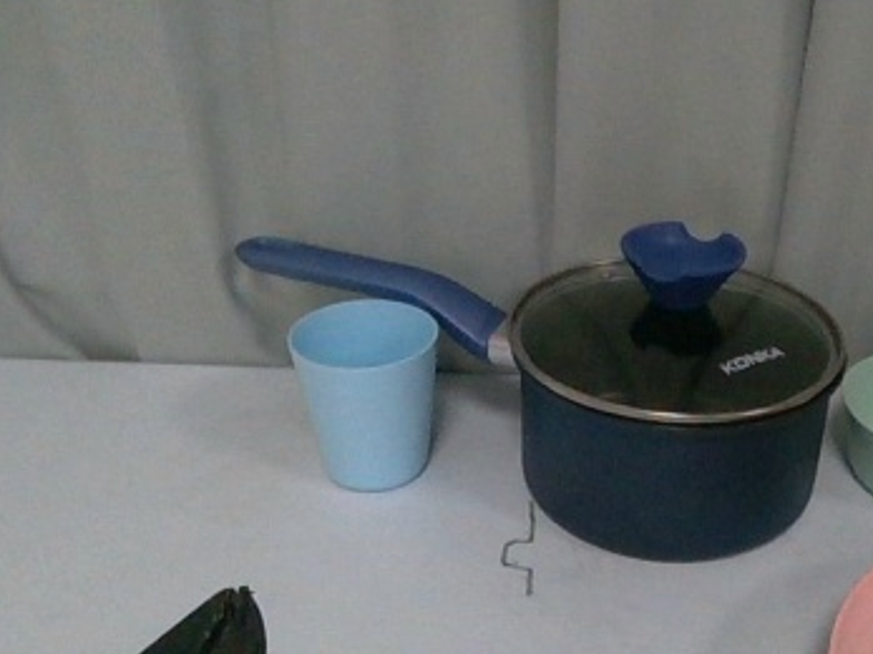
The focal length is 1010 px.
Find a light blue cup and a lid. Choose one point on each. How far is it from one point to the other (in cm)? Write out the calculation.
Light blue cup: pixel (368, 446), depth ≈ 52.3 cm
Lid: pixel (743, 358), depth ≈ 48.1 cm
Offset in the image plane ≈ 19.2 cm
Depth offset = 52.3 − 48.1 = 4.2 cm
Distance = √(offset in the image plane² + depth offset²) = √(19.2² + 4.2²) = 19.7 cm
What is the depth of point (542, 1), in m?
0.503
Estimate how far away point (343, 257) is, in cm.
57.4
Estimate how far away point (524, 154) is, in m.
0.547
